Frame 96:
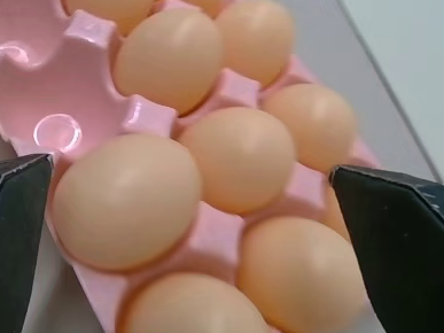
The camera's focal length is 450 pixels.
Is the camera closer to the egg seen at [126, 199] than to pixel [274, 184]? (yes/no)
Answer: Yes
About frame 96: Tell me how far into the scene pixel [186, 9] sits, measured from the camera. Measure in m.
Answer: 0.179 m
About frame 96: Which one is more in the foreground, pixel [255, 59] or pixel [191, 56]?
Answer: Pixel [191, 56]
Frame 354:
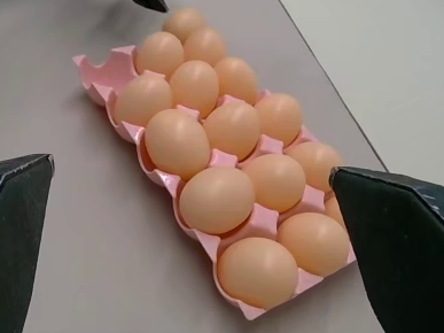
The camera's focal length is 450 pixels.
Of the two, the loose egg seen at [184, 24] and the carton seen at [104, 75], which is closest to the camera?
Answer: The carton
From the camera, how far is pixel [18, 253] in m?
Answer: 0.075 m
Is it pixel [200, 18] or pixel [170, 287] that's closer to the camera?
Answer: Pixel [170, 287]
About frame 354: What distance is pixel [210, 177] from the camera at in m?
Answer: 0.273 m
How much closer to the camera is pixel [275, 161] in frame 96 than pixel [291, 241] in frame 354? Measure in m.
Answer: 0.117 m
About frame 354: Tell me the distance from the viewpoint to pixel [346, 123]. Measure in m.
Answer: 0.453 m
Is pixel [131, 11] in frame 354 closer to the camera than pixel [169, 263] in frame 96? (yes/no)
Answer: No
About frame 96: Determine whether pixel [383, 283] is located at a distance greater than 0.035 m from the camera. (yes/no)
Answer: Yes
